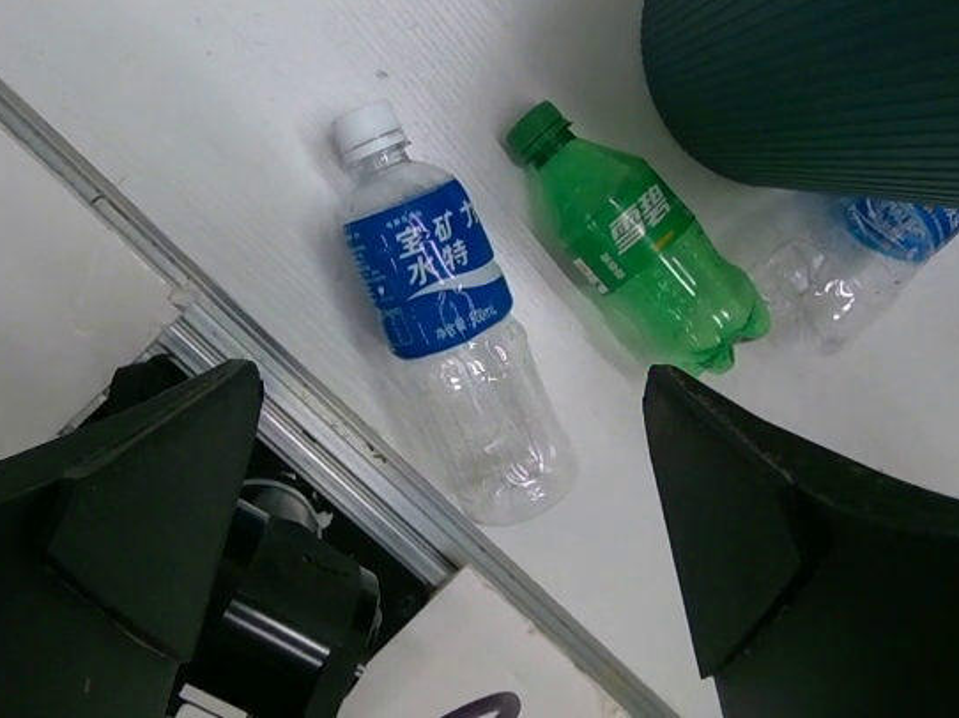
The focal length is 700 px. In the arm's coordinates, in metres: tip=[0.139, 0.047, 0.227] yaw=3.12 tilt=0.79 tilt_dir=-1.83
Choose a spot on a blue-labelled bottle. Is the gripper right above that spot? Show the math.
Blue-labelled bottle: pixel (434, 276)
Going straight down, the gripper lands at: (376, 292)
Gap right in the image ~ 0.025 m
Gap up in the image ~ 0.008 m
Image right, in the arm's axes = (cos(yaw), sin(yaw)) = (cos(3.12), sin(3.12)) = (-1.000, 0.022)
Image up, in the arm's axes = (-sin(yaw), cos(yaw)) = (-0.022, -1.000)
Move = gap right * image right + gap up * image up = 0.025 * (-1.000, 0.022) + 0.008 * (-0.022, -1.000) = (-0.025, -0.007) m
Target = tip + move = (0.139, 0.047) + (-0.025, -0.007) = (0.114, 0.040) m
Length of the move = sqrt((-0.025)**2 + (-0.007)**2) = 0.026 m
Lined up (within 0.02 m)? 0.026 >= 0.02, so no
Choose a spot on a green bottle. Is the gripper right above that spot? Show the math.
Green bottle: pixel (673, 297)
Going straight down, the gripper lands at: (376, 292)
Gap right in the image ~ 0.141 m
Gap up in the image ~ -0.005 m
Image right, in the arm's axes = (cos(yaw), sin(yaw)) = (cos(3.12), sin(3.12)) = (-1.000, 0.022)
Image up, in the arm's axes = (-sin(yaw), cos(yaw)) = (-0.022, -1.000)
Move = gap right * image right + gap up * image up = 0.141 * (-1.000, 0.022) + (-0.005) * (-0.022, -1.000) = (-0.141, 0.008) m
Target = tip + move = (0.139, 0.047) + (-0.141, 0.008) = (-0.002, 0.055) m
Length of the move = sqrt((-0.141)**2 + 0.008**2) = 0.141 m
Lined up (within 0.02 m)? 0.141 >= 0.02, so no
